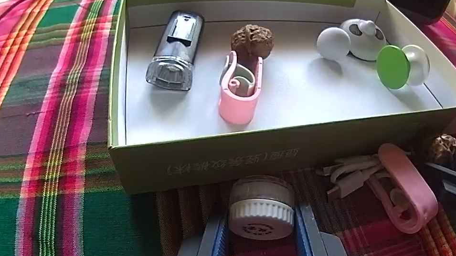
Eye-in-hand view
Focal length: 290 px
Prompt: Drag the pink clip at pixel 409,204 horizontally toward the nearest side edge of the frame. Which of its sides is at the back, right or left?
Response: left

Prompt: Viewed in portrait after a clockwise quarter-turn, does the green box at pixel 319,112 lie toward the bottom or top?
Response: bottom

Prompt: Suppose the robot picks up the white round gadget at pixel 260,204, then the pink clip. Which way does its hand move between the picks, right or left?
Response: right

Prompt: Would a person facing the camera need to reach to their left to get the green box at pixel 319,112?
Response: yes

